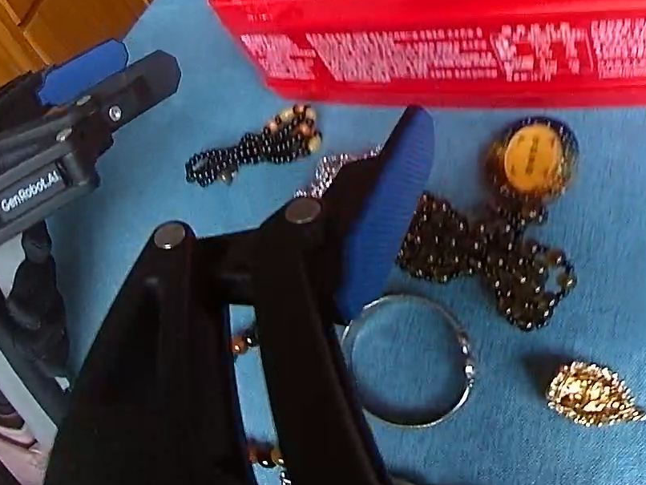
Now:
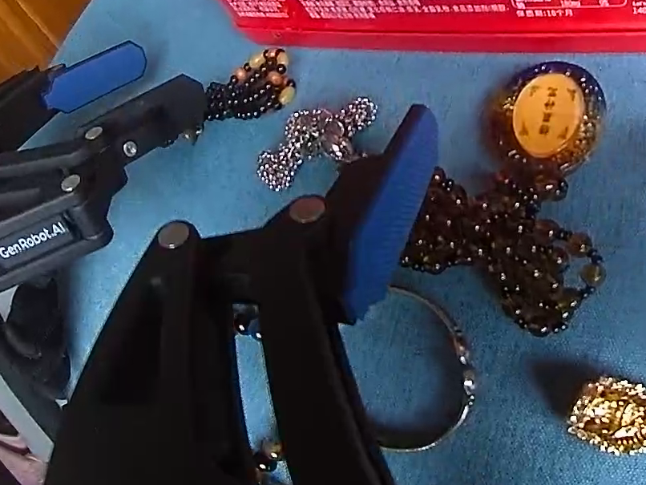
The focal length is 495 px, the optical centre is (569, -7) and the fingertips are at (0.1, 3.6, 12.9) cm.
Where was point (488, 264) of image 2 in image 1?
[485, 274]
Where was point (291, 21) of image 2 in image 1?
[317, 82]
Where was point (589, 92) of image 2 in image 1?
[565, 140]
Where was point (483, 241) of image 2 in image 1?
[481, 256]
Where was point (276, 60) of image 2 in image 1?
[305, 114]
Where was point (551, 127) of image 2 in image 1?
[534, 167]
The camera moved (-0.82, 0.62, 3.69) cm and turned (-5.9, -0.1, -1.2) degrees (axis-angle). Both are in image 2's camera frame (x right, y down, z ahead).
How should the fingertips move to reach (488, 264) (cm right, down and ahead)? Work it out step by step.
Same point in image 1: (485, 274)
Lens distortion: too large to triangulate
Depth ≈ 11.2 cm
Right of the camera ≈ -2.1 cm
Down from the camera ≈ 6.9 cm
From the fingertips = (right, down, depth) − fingertips = (-2.1, 6.9, 11.2) − (0.1, 3.6, 12.9) = (-2.2, 3.3, -1.7) cm
Between the fingers? no
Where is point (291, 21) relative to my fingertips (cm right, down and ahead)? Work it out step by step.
Same point in image 1: (317, 82)
Lens distortion: significant, but it mostly cancels in the depth
Corrected for the turn = (317, 82) rotated by (5.9, 0.1, 1.2) degrees = (320, 25)
Shift in x = 320 − 291 = 29 px
Pixels from centre = 320 − 569 = -249 px
Depth = (focal length × move right − pixels from centre × move ahead) / shift = (495 × (-0.82) − (-249) × 3.69) / 29 = (-405.9 − (-918.81)) / 29 = 512.91 / 29 = 17.7 cm
Right of the camera ≈ -11.2 cm
Down from the camera ≈ 1.1 cm
From the fingertips = (right, down, depth) − fingertips = (-11.2, 1.1, 17.7) − (0.1, 3.6, 12.9) = (-11.3, -2.5, 4.8) cm
Between the fingers? no
